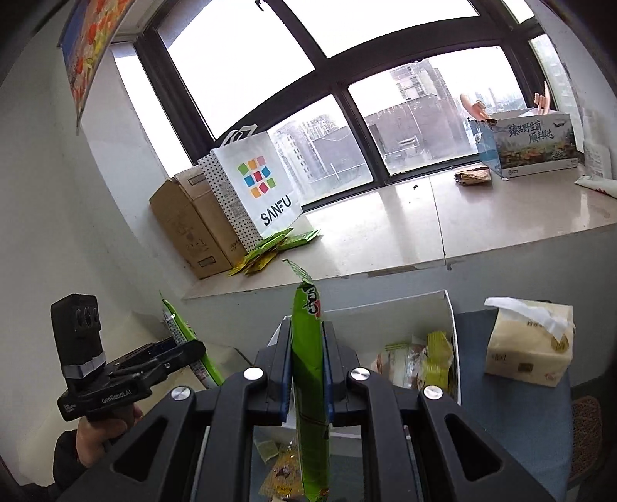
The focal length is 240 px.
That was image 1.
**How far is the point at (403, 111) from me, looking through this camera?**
approx. 650 mm

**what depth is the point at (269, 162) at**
approx. 882 mm

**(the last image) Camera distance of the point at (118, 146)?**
approx. 654 mm

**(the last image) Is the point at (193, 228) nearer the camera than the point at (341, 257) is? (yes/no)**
no

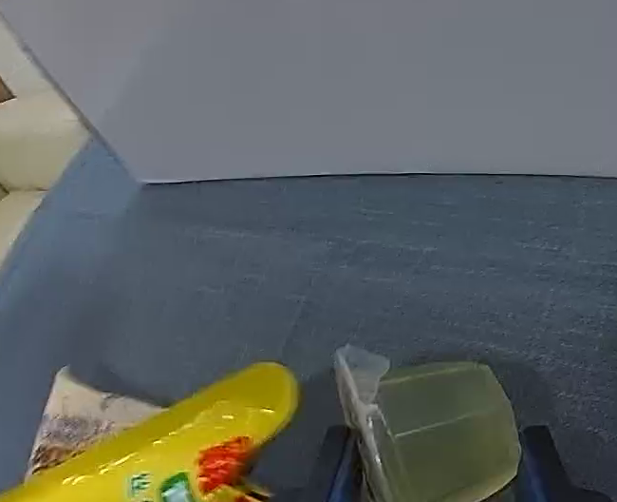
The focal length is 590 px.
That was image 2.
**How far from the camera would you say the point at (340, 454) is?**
approx. 106 mm

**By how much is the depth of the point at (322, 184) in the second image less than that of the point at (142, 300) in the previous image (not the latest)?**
944 mm

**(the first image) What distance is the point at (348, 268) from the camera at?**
approx. 453 mm

